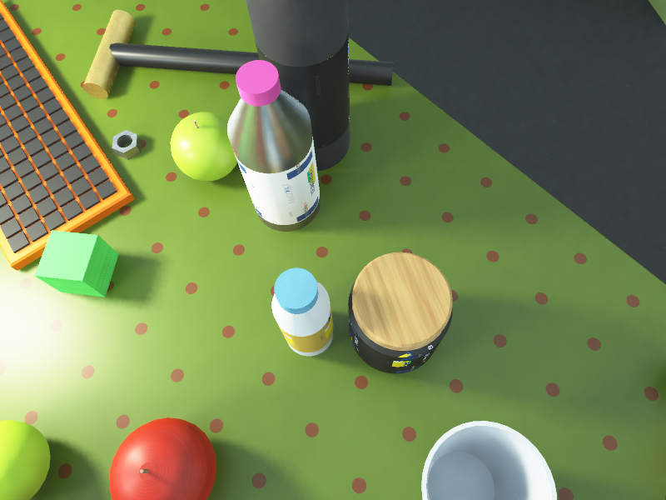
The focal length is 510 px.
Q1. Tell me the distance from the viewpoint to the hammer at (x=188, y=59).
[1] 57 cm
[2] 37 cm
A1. [1] 57 cm

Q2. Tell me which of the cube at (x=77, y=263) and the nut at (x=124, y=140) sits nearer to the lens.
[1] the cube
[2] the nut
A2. [1] the cube

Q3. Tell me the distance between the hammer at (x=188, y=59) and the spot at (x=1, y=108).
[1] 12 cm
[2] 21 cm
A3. [2] 21 cm

